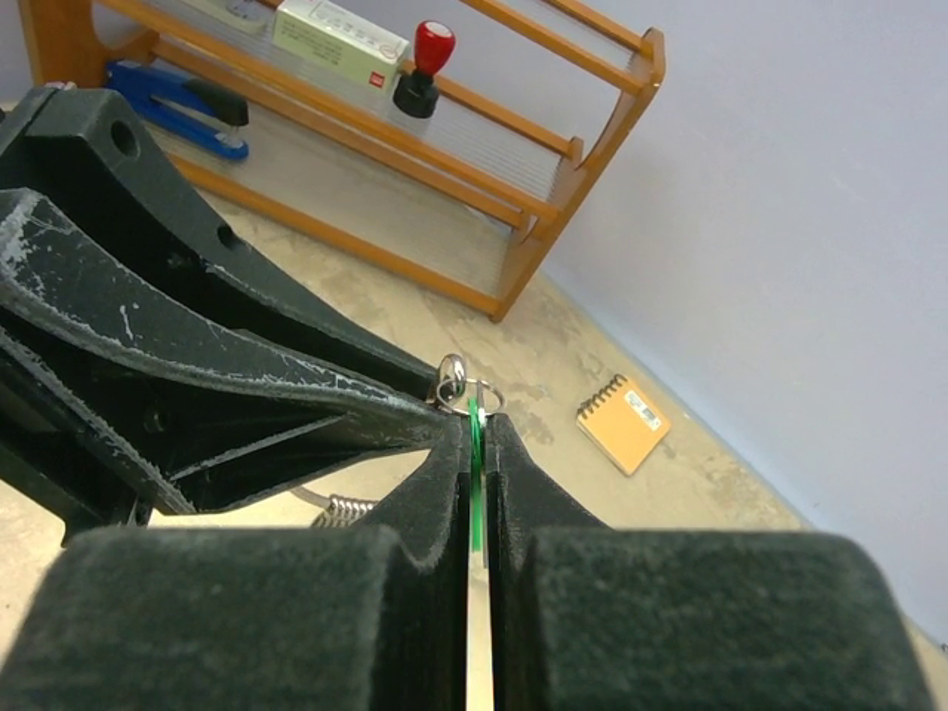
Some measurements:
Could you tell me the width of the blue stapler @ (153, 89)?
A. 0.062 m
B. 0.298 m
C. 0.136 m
A
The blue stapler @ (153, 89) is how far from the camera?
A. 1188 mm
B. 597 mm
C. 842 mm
B
